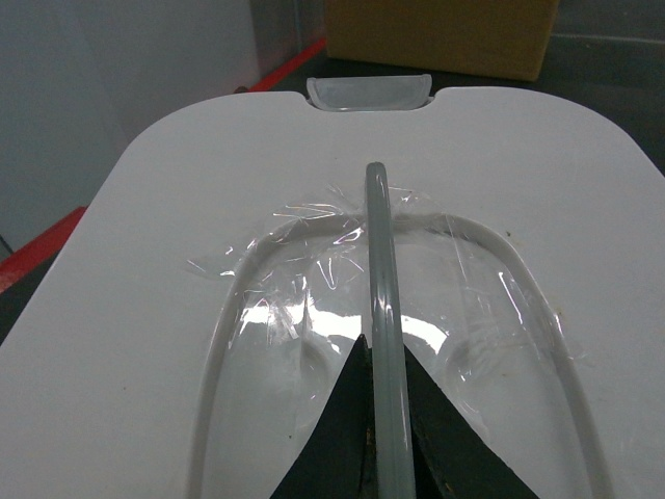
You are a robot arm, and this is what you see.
> So how far is the white lid at <157, 261> from the point at <81, 349>? Give it in inches. Leave out the unit.
1.4
> please estimate depth for the white lid at <157, 261>
Give it in inches. Leave out the unit.
5.6
> Which one is closer to the lens, the point at <259, 473> or the point at <49, 292>, in this image?
point at <259, 473>
